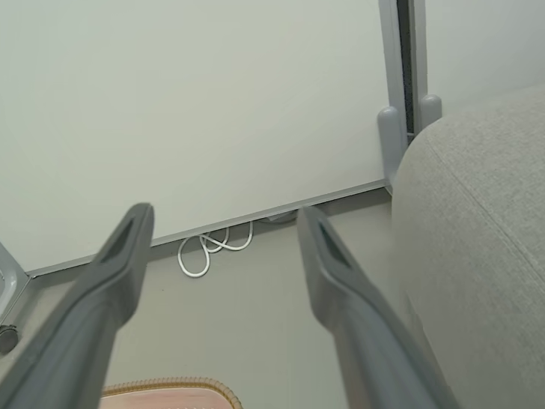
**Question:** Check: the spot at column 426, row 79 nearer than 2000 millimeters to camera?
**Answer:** yes

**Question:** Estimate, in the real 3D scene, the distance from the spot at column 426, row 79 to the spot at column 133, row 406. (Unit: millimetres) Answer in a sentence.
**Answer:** It's about 735 millimeters.

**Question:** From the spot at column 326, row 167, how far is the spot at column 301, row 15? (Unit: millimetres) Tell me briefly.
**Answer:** Best guess: 305 millimeters.

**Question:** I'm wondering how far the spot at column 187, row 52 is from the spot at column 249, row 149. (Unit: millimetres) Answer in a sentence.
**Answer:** It comes to 224 millimeters.

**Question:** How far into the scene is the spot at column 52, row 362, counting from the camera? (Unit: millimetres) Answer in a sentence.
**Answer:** That's 58 millimeters.

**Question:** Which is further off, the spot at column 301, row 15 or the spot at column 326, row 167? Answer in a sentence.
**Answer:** The more distant is the spot at column 326, row 167.

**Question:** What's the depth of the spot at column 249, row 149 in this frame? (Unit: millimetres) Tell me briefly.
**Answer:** Roughly 752 millimeters.

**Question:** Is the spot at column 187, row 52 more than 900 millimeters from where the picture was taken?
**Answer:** no

